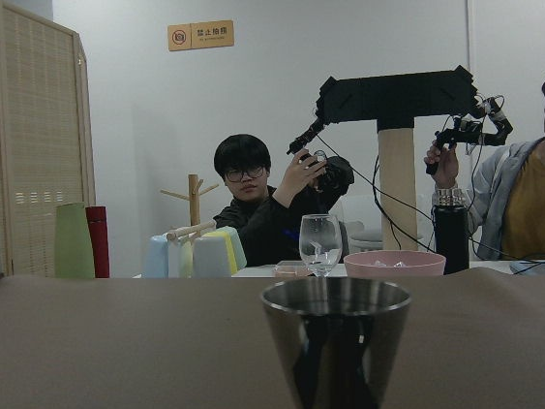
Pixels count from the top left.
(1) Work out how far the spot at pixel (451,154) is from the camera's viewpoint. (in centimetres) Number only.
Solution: 136.2
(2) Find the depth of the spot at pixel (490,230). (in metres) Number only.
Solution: 1.540
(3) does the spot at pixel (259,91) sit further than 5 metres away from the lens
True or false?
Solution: false
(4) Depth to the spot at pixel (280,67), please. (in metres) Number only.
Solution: 2.605
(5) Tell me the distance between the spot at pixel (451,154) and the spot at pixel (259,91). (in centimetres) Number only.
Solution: 149.7
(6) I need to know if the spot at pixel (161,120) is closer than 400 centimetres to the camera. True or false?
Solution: true
